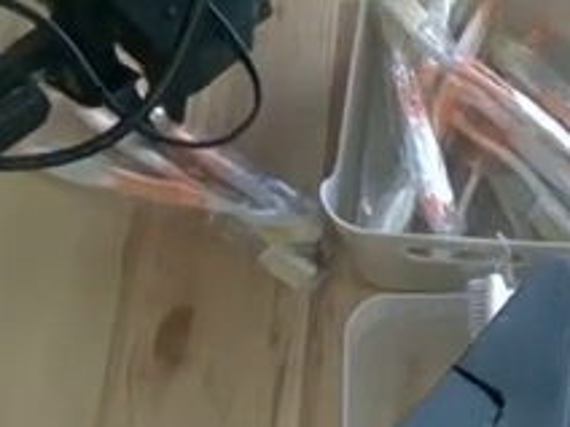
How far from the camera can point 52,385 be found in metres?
0.458

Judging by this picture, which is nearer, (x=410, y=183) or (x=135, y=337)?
(x=410, y=183)

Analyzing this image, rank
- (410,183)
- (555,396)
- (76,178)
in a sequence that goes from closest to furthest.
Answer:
(555,396)
(410,183)
(76,178)

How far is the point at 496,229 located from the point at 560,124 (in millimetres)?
61

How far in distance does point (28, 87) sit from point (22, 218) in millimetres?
116

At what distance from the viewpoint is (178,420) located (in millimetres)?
440

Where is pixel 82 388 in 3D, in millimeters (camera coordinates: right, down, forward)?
(-91, 81, 455)

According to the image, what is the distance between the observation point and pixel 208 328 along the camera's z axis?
0.460 metres

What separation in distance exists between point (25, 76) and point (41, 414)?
0.158m

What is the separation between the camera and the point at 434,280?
0.393 metres

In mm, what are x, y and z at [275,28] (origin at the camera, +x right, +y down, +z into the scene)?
(-4, -114, 546)

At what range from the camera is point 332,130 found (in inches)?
19.90

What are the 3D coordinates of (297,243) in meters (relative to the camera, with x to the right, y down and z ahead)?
(0.008, 0.015, 0.475)

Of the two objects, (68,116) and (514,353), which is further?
(68,116)

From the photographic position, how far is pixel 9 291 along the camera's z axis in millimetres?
486

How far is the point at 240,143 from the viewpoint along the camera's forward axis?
510 millimetres

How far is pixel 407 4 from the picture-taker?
18.62 inches

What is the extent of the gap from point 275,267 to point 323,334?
46mm

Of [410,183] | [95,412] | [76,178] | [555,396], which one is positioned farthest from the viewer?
[76,178]

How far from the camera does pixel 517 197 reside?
414 mm

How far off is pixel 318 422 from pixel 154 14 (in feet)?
0.657

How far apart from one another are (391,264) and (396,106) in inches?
3.33
